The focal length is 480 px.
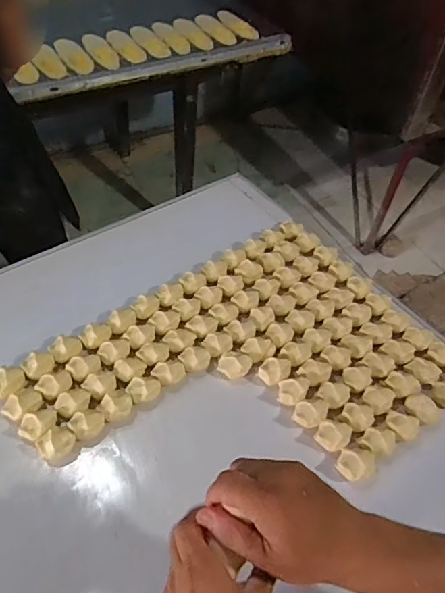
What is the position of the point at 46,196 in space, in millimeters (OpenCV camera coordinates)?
(-396, -225, 1095)

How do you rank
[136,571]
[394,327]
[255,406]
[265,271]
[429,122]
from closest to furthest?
[136,571]
[255,406]
[394,327]
[265,271]
[429,122]

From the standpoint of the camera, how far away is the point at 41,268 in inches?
34.29

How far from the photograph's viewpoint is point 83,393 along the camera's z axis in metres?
0.682

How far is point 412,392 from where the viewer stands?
0.685 meters

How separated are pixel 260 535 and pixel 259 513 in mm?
21

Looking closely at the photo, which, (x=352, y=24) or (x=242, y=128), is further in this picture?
(x=242, y=128)

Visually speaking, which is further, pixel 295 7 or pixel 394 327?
pixel 295 7

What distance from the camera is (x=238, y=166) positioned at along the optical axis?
8.203 ft

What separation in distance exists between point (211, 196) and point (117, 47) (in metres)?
0.704

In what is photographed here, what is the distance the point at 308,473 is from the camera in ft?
1.329

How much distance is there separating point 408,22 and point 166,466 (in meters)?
1.790

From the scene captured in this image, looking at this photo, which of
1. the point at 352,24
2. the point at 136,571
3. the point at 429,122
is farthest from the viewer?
the point at 352,24

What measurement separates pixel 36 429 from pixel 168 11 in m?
1.682

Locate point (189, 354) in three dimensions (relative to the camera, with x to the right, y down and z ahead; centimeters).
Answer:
(-4.9, 8.6, 71.4)

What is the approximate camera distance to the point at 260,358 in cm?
72.6

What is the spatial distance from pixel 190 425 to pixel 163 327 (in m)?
0.161

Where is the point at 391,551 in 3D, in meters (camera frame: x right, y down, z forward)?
(0.129, 0.194, 0.365)

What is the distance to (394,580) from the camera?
35.5 centimetres

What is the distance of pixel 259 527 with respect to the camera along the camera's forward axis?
372 mm

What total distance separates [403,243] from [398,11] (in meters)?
0.903

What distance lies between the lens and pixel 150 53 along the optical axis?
140.6 centimetres

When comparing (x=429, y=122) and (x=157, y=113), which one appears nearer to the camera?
(x=429, y=122)
